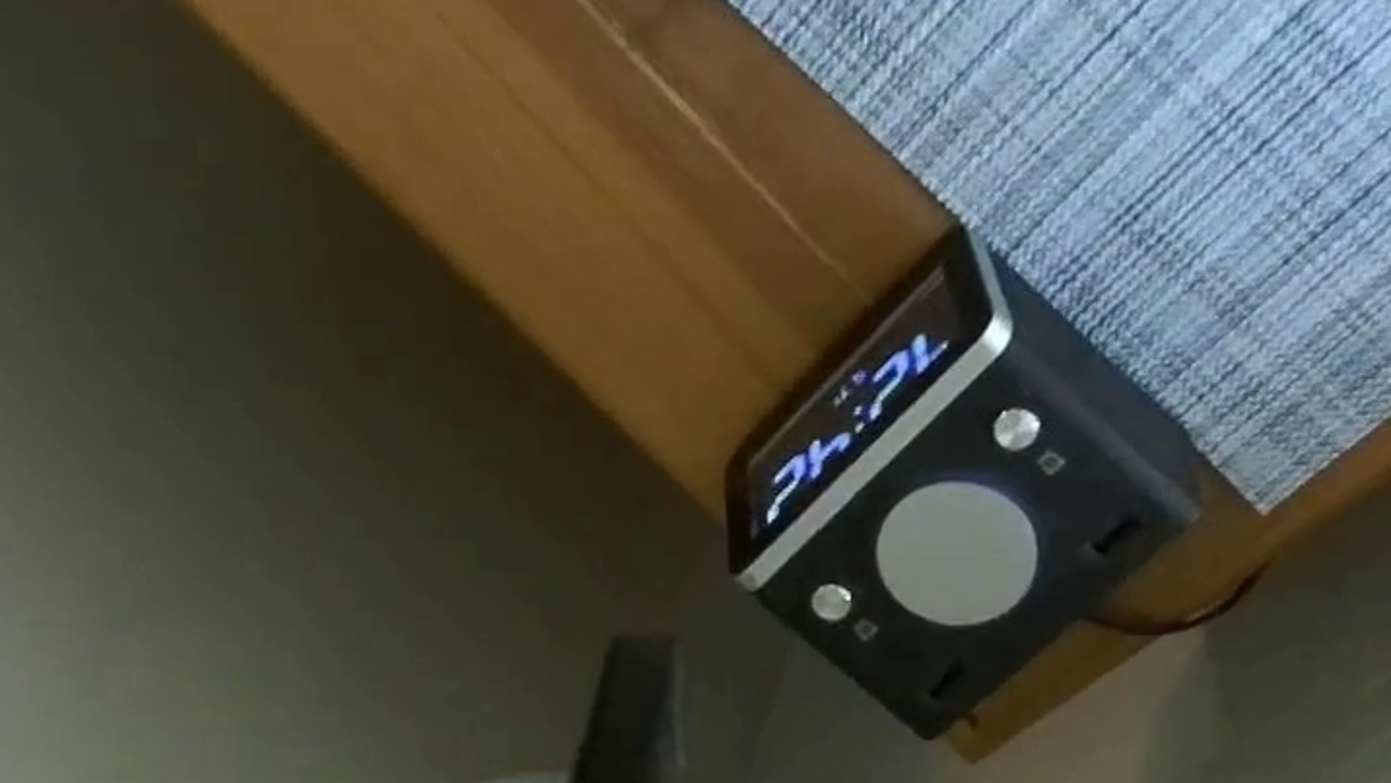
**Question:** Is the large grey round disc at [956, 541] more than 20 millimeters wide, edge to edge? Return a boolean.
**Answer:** true

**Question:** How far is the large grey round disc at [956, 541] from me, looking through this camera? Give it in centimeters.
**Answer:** 34.4 centimeters

